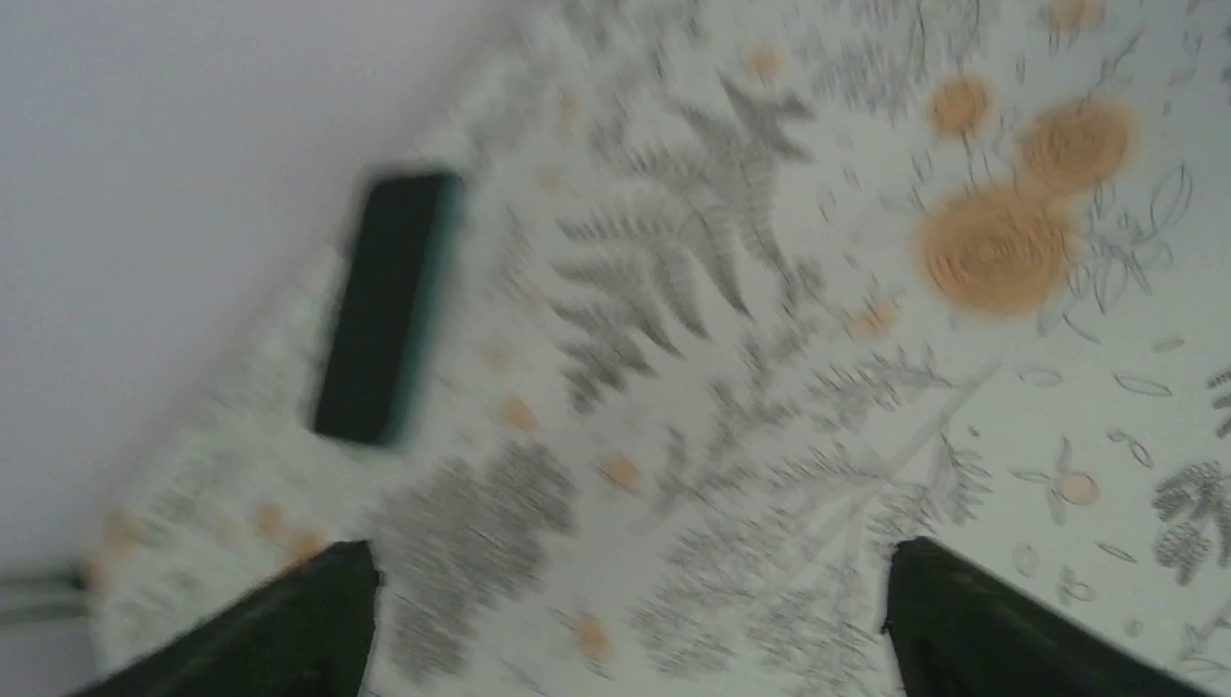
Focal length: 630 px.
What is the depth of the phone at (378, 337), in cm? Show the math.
Physical span ≈ 14.4 cm
Edge pixels: (354, 442), (418, 175)
Span in the image = sqrt((418 - 354)^2 + (442 - 175)^2) = 275 px
Depth = focal length * physical span / span in the image = 630 * 14.4 / 275 = 33.0 cm
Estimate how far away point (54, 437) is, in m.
0.356
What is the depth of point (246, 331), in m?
0.381
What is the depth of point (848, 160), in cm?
23.6
